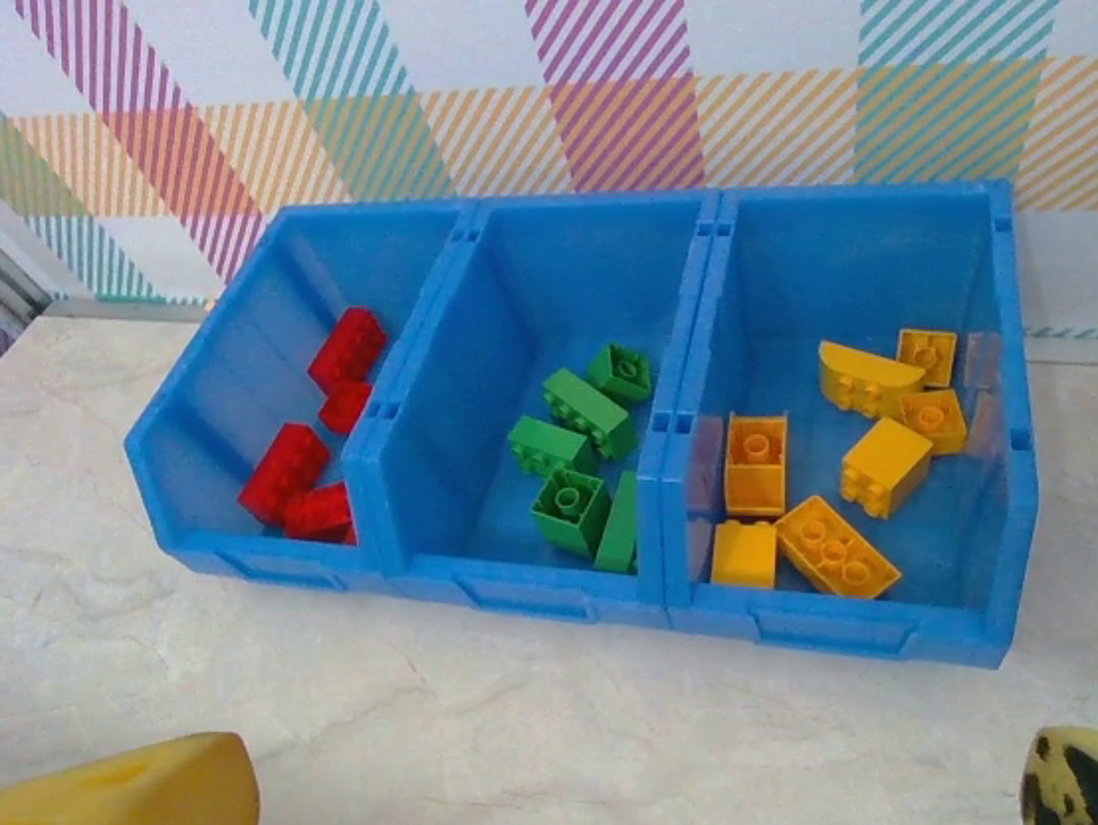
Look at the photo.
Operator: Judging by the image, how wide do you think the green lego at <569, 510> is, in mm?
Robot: 39mm
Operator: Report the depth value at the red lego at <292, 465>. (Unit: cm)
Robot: 50.5cm
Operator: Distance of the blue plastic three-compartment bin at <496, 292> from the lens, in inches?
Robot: 19.4in
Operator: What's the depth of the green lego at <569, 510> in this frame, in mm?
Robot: 430mm
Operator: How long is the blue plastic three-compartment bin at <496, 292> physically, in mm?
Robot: 454mm
